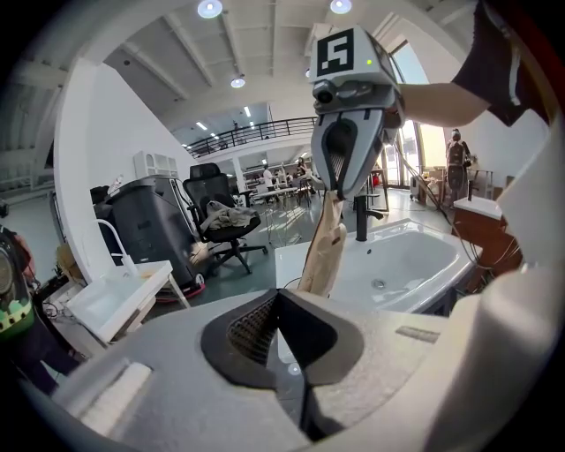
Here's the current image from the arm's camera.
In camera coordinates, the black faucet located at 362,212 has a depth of 18.1 in.
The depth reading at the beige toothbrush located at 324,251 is 5.2 in.
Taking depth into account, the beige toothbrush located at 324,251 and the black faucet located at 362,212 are 16.9 in apart.
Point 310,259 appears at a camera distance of 5.4 in.
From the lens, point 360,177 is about 4.9 in away.
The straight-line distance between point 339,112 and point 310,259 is 7.0 in.
